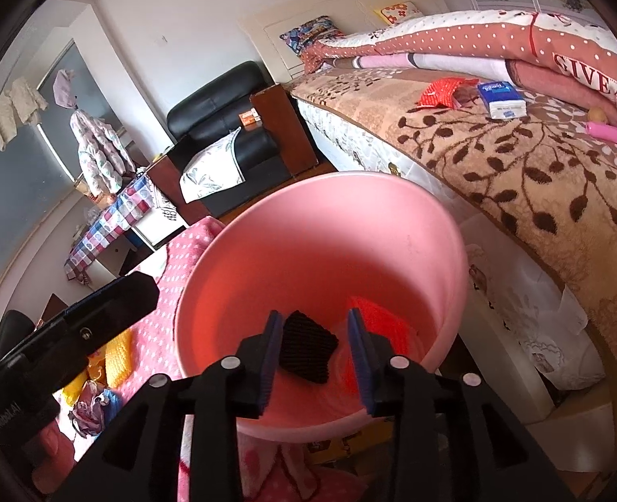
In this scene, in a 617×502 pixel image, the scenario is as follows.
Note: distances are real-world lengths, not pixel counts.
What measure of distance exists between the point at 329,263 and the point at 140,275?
0.229m

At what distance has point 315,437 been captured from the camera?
89mm

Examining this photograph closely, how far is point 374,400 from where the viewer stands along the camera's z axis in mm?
65

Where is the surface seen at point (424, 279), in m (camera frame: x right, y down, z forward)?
(0.114, 0.028, 0.224)

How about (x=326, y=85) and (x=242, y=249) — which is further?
(x=326, y=85)

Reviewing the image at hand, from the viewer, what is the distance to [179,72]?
53.70 inches

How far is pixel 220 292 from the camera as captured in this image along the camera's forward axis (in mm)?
234

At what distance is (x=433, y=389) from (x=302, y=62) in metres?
1.926

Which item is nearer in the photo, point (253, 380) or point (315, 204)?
point (253, 380)

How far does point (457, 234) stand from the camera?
12.6cm

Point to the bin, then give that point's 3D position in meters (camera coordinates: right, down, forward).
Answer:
[313, 180], at (0.005, -0.069, 0.238)

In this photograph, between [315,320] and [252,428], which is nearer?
[252,428]

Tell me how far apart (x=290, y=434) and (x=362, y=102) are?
1.836 ft

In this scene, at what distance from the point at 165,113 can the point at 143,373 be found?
209.1 centimetres

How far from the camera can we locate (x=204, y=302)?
0.705 ft

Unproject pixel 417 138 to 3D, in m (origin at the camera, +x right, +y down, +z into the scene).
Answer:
(0.147, -0.153, 0.288)

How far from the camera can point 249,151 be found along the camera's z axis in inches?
48.80

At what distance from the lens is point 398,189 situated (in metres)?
0.188
